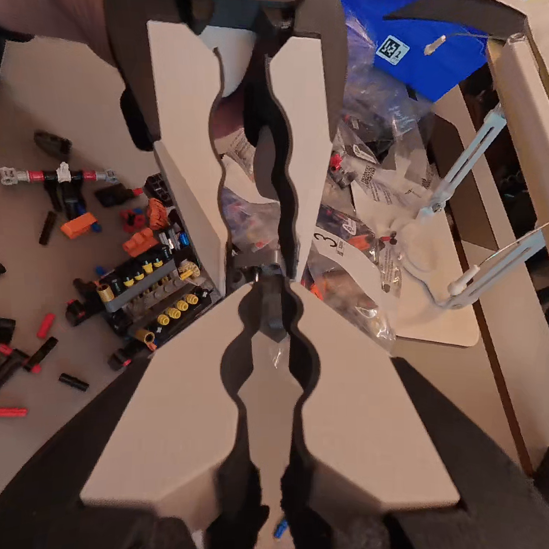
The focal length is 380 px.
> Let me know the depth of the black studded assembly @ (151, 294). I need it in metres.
0.242
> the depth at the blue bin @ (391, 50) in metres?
0.610
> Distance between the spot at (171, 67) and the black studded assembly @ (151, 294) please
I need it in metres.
0.133
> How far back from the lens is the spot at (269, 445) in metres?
0.261
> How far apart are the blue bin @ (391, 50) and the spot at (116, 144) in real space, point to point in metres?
0.473
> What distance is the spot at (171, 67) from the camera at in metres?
0.151
